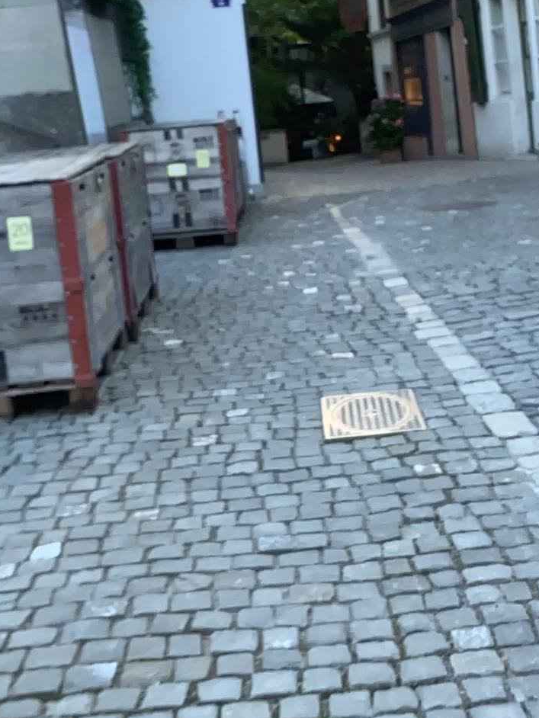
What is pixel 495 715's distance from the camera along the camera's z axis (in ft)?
8.16

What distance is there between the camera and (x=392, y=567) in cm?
322

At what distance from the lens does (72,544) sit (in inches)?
141

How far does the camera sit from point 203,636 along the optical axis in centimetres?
295

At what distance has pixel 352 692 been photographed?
2.63m

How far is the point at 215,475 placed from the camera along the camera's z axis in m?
4.03

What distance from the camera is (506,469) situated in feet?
12.5

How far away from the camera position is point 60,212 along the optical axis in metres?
4.83
